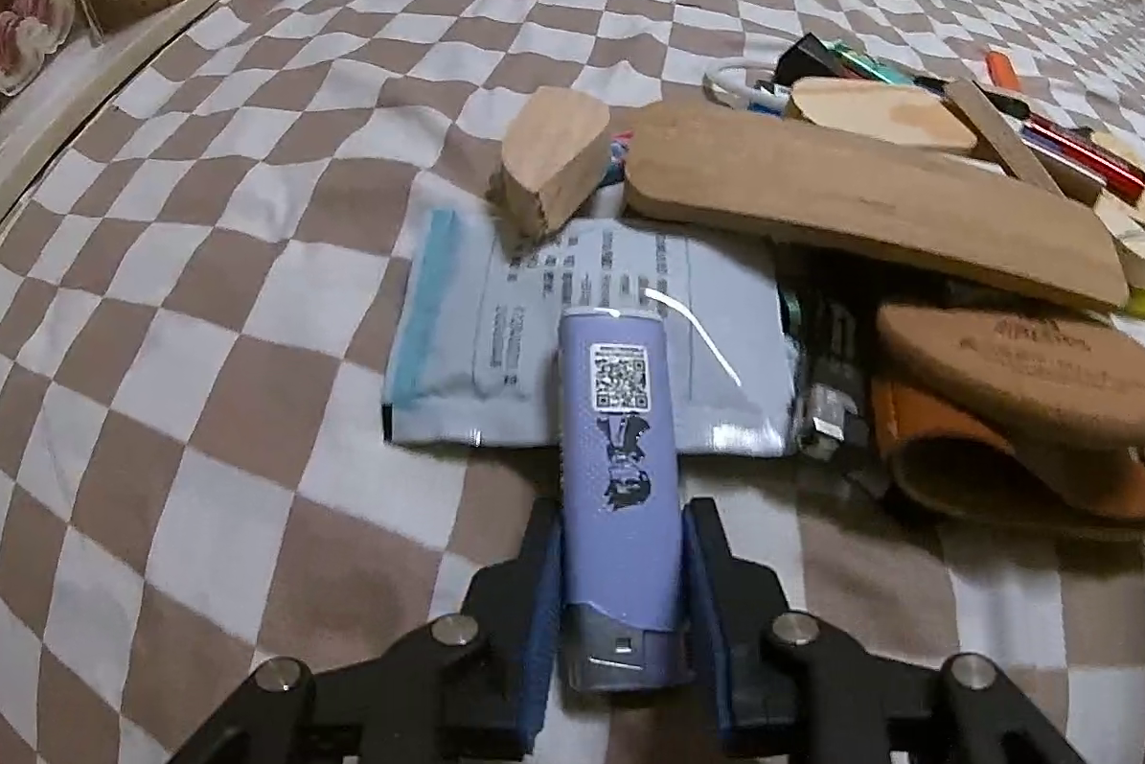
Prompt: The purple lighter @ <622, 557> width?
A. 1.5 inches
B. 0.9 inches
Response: B. 0.9 inches

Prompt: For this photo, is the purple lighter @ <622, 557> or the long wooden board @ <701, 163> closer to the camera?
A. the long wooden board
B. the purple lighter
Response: B. the purple lighter

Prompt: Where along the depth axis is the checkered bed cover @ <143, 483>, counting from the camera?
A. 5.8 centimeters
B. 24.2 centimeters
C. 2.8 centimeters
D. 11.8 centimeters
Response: D. 11.8 centimeters

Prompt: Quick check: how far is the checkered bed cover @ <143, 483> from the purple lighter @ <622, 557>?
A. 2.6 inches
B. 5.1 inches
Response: B. 5.1 inches

